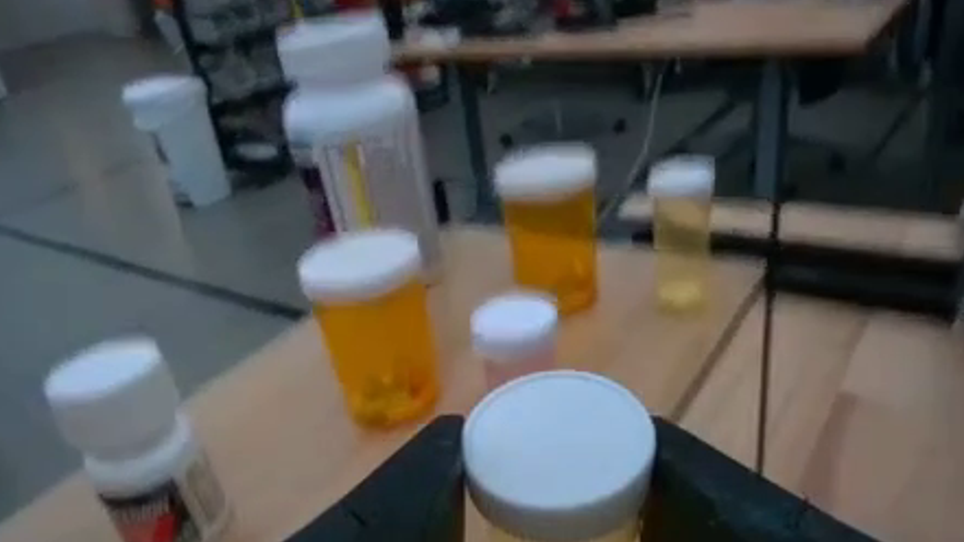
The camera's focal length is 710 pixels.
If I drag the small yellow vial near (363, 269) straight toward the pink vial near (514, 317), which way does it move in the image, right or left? right
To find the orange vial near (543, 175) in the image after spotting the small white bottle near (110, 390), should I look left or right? right
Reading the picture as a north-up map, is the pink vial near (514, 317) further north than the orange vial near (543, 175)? no
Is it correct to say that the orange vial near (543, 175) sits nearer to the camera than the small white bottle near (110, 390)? no
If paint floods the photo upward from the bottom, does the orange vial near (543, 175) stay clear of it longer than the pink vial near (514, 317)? yes
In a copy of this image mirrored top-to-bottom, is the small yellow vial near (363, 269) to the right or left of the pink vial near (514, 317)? left
